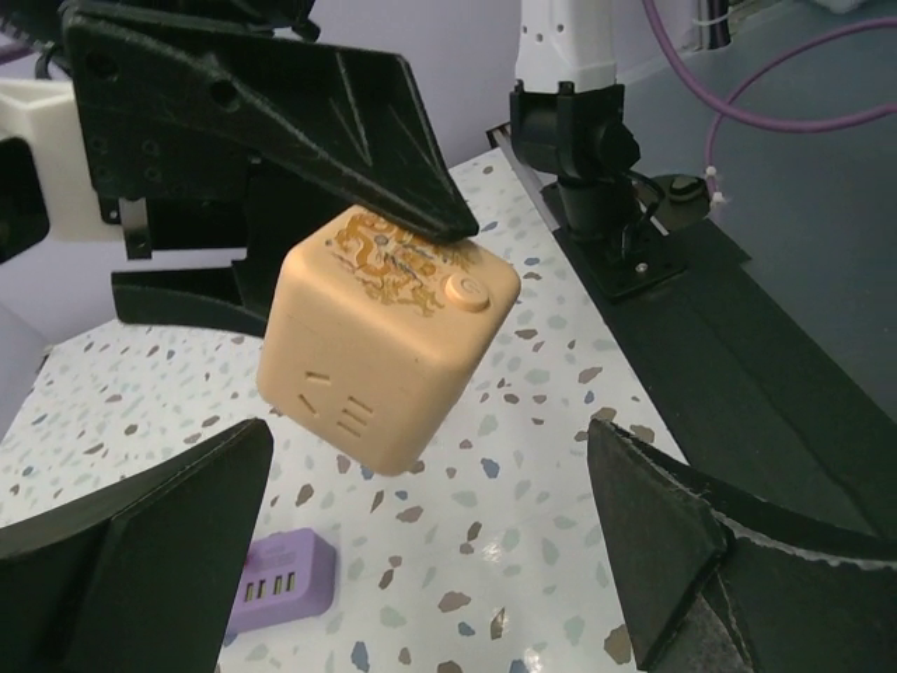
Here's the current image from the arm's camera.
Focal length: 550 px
If the camera had to dodge the purple power strip, which way should it dodge, left or right?
A) right B) left
A) right
Suppose a depth sensor's output is colored so far things are bright and near things are dark. Which of the purple power strip or the beige cube plug shows up brighter?
A) the beige cube plug B) the purple power strip
B) the purple power strip
When the purple power strip is dragged toward the photo's centre, which side of it trails, right or left?
A) right B) left
B) left
To make the purple power strip as far from the camera as the beige cube plug, which way would the purple power strip need to move, toward the camera or away from the camera?
A) toward the camera B) away from the camera
A) toward the camera
